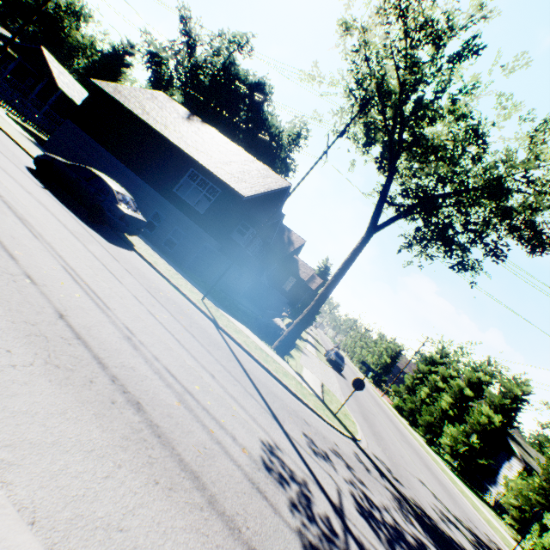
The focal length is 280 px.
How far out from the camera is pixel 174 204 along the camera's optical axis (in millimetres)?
19016

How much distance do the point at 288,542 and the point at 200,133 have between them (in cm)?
2555

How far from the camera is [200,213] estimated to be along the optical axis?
18.7 metres

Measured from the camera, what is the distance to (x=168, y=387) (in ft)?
16.0

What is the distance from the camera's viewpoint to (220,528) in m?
3.19

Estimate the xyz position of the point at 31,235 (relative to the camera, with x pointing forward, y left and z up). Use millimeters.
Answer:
(6109, 5413, 869)

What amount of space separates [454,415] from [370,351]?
136ft

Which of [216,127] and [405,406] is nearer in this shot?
[405,406]

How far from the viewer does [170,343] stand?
643 centimetres

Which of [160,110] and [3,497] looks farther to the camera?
[160,110]

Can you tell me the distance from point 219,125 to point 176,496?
163ft

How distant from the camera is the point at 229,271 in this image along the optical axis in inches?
1057

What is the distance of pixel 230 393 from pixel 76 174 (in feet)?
35.2

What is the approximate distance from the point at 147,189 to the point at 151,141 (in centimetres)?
373

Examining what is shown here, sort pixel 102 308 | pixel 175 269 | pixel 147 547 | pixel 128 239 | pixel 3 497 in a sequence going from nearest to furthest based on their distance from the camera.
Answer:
pixel 3 497, pixel 147 547, pixel 102 308, pixel 128 239, pixel 175 269

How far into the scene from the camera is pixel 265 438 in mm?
5746

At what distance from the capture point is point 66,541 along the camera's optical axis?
2.14 metres

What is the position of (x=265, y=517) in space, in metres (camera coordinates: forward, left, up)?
(3.82, 0.14, -3.37)

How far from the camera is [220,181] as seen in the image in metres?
18.4

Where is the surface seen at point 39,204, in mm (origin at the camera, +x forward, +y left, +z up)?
(8227, 7031, 2095)

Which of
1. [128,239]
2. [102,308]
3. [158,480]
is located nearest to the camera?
[158,480]

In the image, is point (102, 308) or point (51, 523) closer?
point (51, 523)

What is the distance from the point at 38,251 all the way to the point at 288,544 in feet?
22.5
